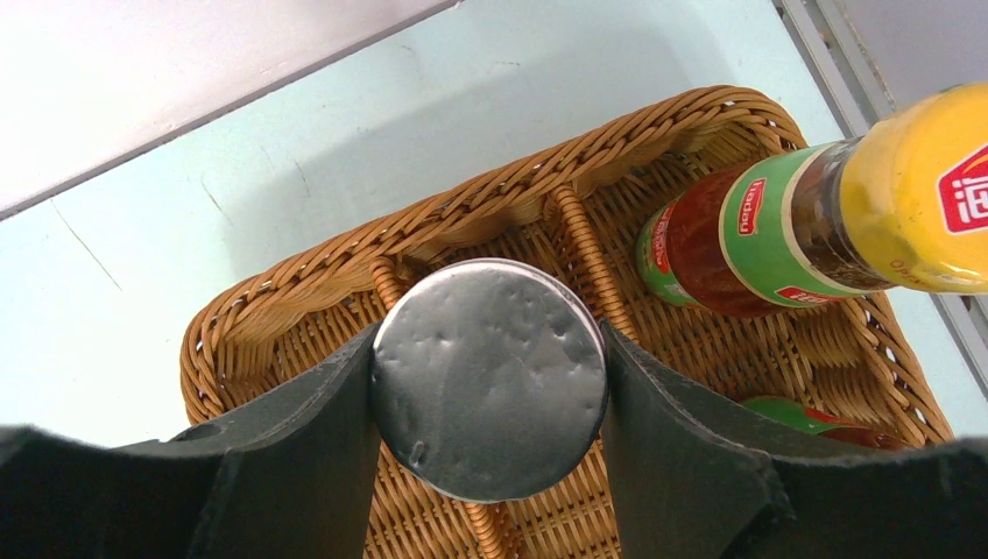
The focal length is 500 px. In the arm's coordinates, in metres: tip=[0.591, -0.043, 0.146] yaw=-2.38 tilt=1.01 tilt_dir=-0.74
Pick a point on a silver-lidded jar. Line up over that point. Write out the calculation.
Silver-lidded jar: at (488, 377)
Where the gripper would land: (492, 336)
Error right in the picture ≈ 0.002 m
Error up in the picture ≈ -0.009 m
Picture right, in the arm's axes = (cos(yaw), sin(yaw)) = (cos(-2.38), sin(-2.38)) = (-0.724, -0.690)
Picture up, in the arm's axes = (-sin(yaw), cos(yaw)) = (0.690, -0.724)
Move = error right · picture right + error up · picture up = 0.002 · (-0.724, -0.690) + (-0.009) · (0.690, -0.724) = (-0.008, 0.005) m
Goal = tip + move = (0.591, -0.043) + (-0.008, 0.005) = (0.583, -0.038) m
Distance to move = √((-0.008)² + 0.005²) = 0.009 m
Lined up to begin with (within 0.02 m)? 0.009 < 0.02, so yes
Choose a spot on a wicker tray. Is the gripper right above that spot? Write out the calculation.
Wicker tray: at (615, 163)
Where the gripper would land: (492, 336)
Error right in the picture ≈ 0.048 m
Error up in the picture ≈ 0.080 m
Picture right, in the arm's axes = (cos(yaw), sin(yaw)) = (cos(-2.38), sin(-2.38)) = (-0.724, -0.690)
Picture up, in the arm's axes = (-sin(yaw), cos(yaw)) = (0.690, -0.724)
Move = error right · picture right + error up · picture up = 0.048 · (-0.724, -0.690) + 0.080 · (0.690, -0.724) = (0.020, -0.091) m
Goal = tip + move = (0.591, -0.043) + (0.020, -0.091) = (0.611, -0.134) m
Distance to move = √(0.020² + (-0.091)²) = 0.093 m
Lined up (within 0.02 m)? 0.093 ≥ 0.02, so no
